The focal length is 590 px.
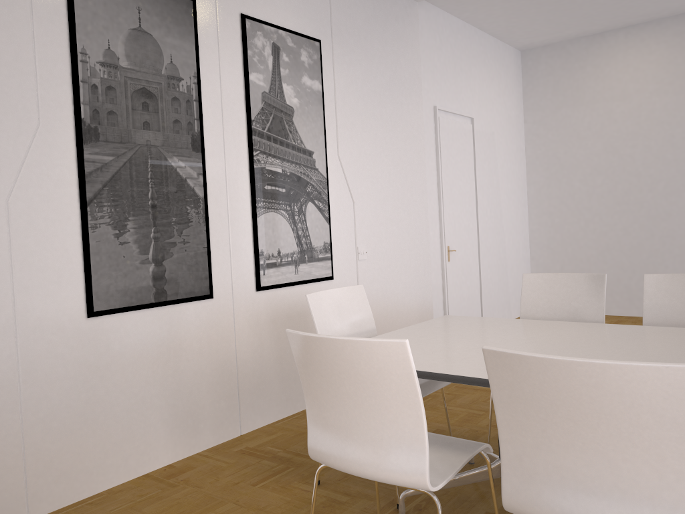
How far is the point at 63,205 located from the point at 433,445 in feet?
6.69

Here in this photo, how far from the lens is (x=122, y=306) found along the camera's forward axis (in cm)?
307

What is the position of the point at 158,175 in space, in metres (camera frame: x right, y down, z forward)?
(-1.01, -0.38, 3.26)

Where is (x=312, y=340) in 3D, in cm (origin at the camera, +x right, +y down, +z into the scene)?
(-10, 30, 186)

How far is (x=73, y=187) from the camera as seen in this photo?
290cm

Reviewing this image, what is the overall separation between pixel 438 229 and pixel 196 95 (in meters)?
3.25

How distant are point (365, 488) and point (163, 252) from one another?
1.63m

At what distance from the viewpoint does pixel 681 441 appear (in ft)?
4.28

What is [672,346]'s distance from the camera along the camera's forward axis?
2323 mm

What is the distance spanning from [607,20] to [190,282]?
5.95 m

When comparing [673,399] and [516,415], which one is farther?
[516,415]

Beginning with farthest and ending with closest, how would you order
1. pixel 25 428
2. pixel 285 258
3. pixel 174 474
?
pixel 285 258 → pixel 174 474 → pixel 25 428

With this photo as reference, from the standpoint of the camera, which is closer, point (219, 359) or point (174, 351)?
point (174, 351)

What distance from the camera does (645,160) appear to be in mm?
7074

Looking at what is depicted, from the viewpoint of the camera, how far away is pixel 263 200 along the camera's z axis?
388cm

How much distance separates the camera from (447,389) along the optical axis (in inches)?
176

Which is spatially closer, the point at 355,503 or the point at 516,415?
the point at 516,415

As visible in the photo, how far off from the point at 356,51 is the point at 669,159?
14.2ft

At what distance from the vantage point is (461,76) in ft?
21.5

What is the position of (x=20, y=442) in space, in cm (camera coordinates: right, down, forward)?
(-145, 89, 267)

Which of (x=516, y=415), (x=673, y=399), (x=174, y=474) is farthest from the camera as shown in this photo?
(x=174, y=474)

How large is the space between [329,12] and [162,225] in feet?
7.36

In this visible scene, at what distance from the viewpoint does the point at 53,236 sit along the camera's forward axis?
2.82 metres
